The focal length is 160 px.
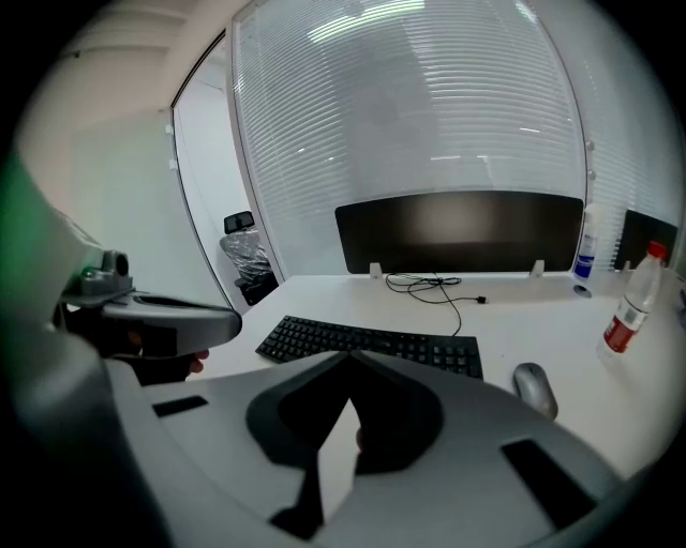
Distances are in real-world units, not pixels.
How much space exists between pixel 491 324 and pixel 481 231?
25.0 cm

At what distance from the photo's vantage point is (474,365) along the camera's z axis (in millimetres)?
194

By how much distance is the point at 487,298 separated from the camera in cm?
33.2

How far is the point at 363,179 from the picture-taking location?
1.496 ft

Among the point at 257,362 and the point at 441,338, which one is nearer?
the point at 441,338

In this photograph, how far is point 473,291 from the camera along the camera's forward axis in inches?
14.52

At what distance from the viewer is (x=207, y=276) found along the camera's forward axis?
115.7cm

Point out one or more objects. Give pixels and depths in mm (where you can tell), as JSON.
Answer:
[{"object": "keyboard", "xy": [370, 343], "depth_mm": 289}, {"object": "mouse", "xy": [535, 387]}]

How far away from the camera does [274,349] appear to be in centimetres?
32.6

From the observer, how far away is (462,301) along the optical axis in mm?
352

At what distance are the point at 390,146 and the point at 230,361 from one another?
2.361 feet

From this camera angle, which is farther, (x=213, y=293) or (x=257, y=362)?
(x=213, y=293)

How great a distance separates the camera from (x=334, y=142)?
0.432 metres

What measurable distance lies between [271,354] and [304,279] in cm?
39.0

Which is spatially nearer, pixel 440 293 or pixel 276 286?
pixel 440 293

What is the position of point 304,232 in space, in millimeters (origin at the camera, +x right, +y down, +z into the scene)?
(-163, -169, 628)

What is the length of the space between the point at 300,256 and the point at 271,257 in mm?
173

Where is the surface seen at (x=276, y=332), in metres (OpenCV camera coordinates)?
(-0.174, 0.145, 0.374)
